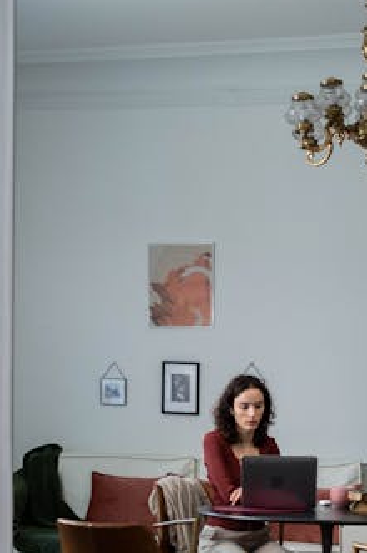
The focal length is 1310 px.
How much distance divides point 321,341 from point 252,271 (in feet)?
1.86

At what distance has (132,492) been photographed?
6.87 metres

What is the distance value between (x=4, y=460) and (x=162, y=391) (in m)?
3.80

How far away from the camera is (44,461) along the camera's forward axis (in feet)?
22.0

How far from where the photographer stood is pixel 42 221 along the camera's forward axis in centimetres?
757

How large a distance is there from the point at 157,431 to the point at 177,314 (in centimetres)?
69

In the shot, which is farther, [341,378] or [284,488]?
[341,378]

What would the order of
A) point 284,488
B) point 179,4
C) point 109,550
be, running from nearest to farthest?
1. point 109,550
2. point 284,488
3. point 179,4

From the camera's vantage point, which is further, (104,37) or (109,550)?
(104,37)

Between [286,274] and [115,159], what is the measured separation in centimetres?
121

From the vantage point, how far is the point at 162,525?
566cm

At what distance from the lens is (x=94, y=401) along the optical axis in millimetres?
7423

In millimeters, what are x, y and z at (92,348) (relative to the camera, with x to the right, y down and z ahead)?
(-521, 411, 7513)

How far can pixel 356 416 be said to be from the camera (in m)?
7.15

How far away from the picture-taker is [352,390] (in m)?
7.18

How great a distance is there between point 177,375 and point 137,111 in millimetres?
1531

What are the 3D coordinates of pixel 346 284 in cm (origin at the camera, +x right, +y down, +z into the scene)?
(90, 5, 725)

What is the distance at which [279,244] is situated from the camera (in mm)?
7410

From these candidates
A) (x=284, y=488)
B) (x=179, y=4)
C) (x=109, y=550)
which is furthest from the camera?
(x=179, y=4)

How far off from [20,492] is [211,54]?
2.95m

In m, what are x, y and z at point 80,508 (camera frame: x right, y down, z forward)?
(-0.53, 1.19, 6.68)

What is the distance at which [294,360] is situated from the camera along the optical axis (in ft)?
24.0

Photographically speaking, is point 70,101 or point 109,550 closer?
point 109,550
